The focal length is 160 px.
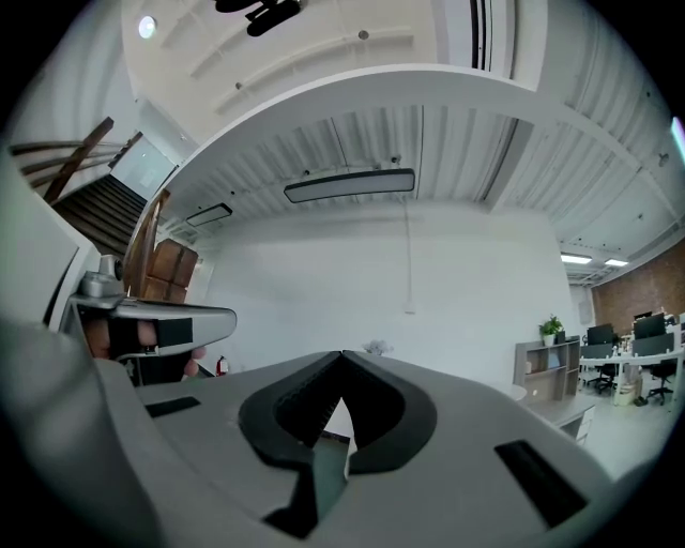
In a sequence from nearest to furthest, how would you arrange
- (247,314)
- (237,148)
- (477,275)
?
(237,148) → (477,275) → (247,314)

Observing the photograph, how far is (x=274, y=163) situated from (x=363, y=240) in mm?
1319

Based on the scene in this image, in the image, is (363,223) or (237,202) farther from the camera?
(237,202)

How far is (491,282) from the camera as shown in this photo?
1216 millimetres

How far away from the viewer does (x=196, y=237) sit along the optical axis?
9.955 feet

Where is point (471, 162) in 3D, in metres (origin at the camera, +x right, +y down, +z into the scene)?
(1.249, -1.061, 1.135)

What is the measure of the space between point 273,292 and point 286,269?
32.3 centimetres

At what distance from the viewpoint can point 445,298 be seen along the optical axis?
1.311 metres

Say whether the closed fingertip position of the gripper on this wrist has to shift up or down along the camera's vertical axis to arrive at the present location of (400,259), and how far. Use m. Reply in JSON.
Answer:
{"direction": "up", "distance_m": 0.175}

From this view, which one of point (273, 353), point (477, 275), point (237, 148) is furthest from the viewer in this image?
point (273, 353)

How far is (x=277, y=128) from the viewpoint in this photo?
0.959m

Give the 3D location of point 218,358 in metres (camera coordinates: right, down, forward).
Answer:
(-1.669, 1.170, 1.722)

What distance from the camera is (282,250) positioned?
6.696 ft

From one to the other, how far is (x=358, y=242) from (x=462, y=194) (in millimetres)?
1390

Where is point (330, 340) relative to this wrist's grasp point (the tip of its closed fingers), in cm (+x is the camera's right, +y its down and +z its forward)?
(-10.7, 60.3, 135.4)

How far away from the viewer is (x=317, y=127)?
1.141 meters

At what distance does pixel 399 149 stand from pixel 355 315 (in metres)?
1.598

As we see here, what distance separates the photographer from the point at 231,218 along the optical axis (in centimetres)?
256.6

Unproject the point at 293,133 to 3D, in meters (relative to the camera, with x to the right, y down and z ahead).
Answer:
(-0.447, -1.279, 1.191)

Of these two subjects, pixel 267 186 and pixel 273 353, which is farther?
pixel 267 186

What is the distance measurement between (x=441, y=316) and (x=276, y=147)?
7.372ft

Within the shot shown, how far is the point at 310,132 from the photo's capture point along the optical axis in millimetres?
1185

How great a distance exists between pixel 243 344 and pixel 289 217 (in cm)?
181.1

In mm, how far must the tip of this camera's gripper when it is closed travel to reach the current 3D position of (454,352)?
1533

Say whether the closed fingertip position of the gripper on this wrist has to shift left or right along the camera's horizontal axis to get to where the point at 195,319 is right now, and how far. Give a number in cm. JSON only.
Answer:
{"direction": "left", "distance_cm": 10.5}

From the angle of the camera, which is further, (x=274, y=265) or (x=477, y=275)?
(x=274, y=265)

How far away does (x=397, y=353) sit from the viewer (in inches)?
49.65
